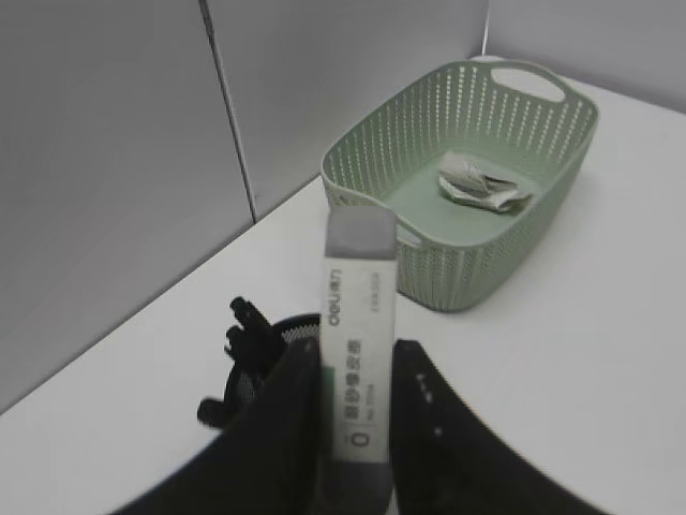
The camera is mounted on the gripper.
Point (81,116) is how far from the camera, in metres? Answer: 0.320
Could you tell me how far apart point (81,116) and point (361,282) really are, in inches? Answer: 11.2
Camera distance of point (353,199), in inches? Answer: 14.3
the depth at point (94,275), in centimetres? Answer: 37.2
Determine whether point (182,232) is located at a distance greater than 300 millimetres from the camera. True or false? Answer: true
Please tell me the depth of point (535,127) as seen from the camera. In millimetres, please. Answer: 467
